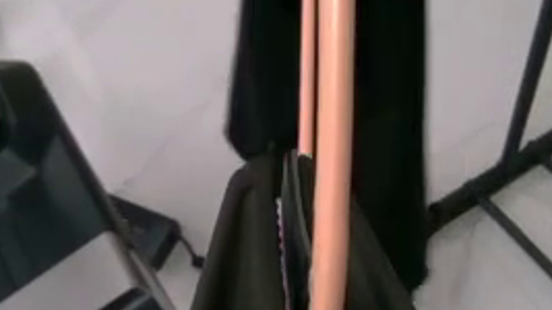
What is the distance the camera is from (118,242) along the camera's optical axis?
458mm

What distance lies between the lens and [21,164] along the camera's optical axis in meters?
0.50

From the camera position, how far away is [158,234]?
1.20m

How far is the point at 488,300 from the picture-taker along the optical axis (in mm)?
1107

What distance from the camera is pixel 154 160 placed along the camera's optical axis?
1338mm

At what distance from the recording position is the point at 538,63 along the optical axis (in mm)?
976

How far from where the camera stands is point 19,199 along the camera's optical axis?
19.24 inches

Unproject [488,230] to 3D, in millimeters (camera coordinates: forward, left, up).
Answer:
(1172, -360, -130)

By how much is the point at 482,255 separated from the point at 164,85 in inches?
28.59

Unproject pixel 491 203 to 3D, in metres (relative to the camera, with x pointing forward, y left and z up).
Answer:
(1.187, -0.368, -0.085)

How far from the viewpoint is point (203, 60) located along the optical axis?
57.28 inches

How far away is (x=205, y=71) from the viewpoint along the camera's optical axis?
4.713ft

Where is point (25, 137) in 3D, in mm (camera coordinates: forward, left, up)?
(512, 197, 14)

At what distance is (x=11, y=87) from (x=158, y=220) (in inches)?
27.59
